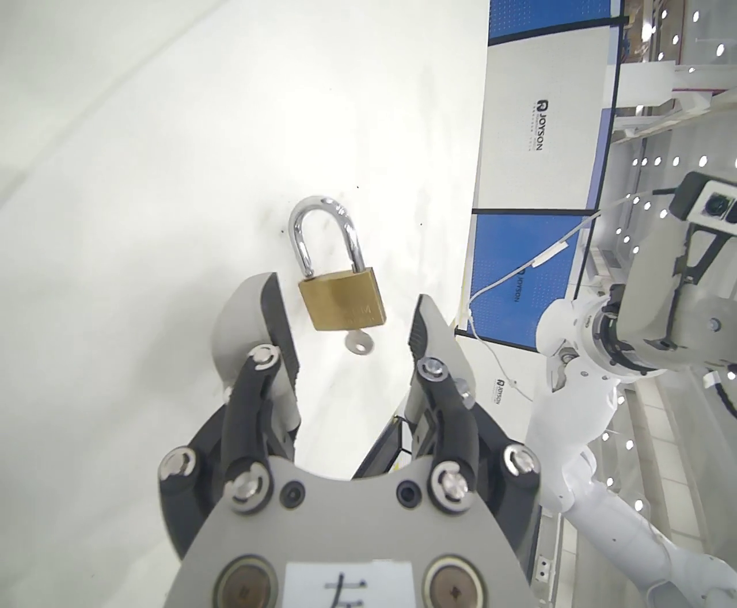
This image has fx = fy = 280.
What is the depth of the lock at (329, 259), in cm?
14.3
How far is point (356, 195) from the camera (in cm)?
19.9
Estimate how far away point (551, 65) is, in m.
1.936
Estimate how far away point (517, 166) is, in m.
2.383
